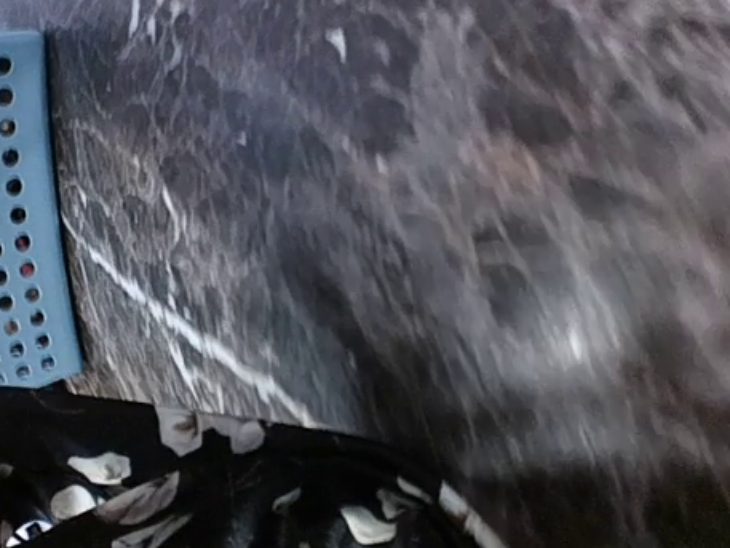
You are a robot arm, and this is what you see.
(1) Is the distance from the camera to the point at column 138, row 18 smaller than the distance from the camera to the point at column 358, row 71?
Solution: no
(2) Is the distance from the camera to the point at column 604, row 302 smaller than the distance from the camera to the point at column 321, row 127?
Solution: yes
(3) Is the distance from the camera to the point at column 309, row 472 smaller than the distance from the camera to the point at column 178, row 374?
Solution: yes
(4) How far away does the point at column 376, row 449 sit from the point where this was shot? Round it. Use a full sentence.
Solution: The distance from the camera to the point at column 376, row 449 comes out to 0.10m.
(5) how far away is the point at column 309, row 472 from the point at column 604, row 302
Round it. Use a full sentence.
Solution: The actual distance between the point at column 604, row 302 and the point at column 309, row 472 is close to 0.06m.
